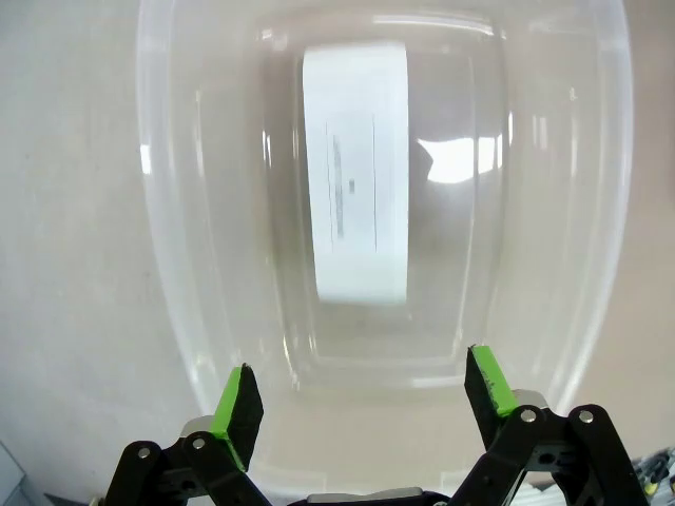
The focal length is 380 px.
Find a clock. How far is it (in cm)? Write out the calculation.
Pixel: (355, 170)
Opposite edges: (308, 173), (407, 173)
Apparent span = 407 - 308 = 99 px
Physical span ~ 4.7 cm
Distance = focal length * physical span / apparent span = 380 * 4.7 / 99 = 18.0 cm
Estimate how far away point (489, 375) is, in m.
0.11
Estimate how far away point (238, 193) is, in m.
0.26
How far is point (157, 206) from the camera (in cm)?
26.3
